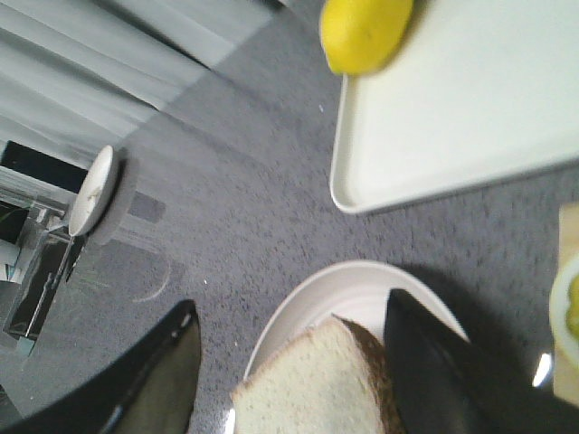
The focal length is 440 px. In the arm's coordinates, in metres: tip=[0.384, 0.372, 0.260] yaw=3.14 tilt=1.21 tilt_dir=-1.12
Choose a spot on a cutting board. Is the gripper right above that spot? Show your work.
Cutting board: pixel (565, 375)
Spot straight below the gripper: (555, 407)
Error right in the picture ≈ 0.014 m
Error up in the picture ≈ 0.007 m
Picture right, in the arm's axes = (cos(yaw), sin(yaw)) = (cos(3.14), sin(3.14)) = (-1.000, 0.002)
Picture up, in the arm's axes = (-sin(yaw), cos(yaw)) = (-0.002, -1.000)
Move = error right * picture right + error up * picture up = 0.014 * (-1.000, 0.002) + 0.007 * (-0.002, -1.000) = (-0.014, -0.007) m
Target = tip + move = (0.384, 0.372) + (-0.014, -0.007) = (0.370, 0.365) m
Distance to move = sqrt((-0.014)^2 + (-0.007)^2) = 0.016 m
Lined up (within 0.02 m)? 0.016 < 0.02, so yes
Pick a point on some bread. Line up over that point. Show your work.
Bread: pixel (327, 384)
Spot straight below the gripper: (555, 407)
Error right in the picture ≈ -0.074 m
Error up in the picture ≈ 0.015 m
Picture right, in the arm's axes = (cos(yaw), sin(yaw)) = (cos(3.14), sin(3.14)) = (-1.000, 0.002)
Picture up, in the arm's axes = (-sin(yaw), cos(yaw)) = (-0.002, -1.000)
Move = error right * picture right + error up * picture up = -0.074 * (-1.000, 0.002) + 0.015 * (-0.002, -1.000) = (0.074, -0.015) m
Target = tip + move = (0.384, 0.372) + (0.074, -0.015) = (0.458, 0.357) m
Distance to move = sqrt(0.074^2 + (-0.015)^2) = 0.076 m
Lined up before moving (within 0.02 m)? 0.076 >= 0.02, so no
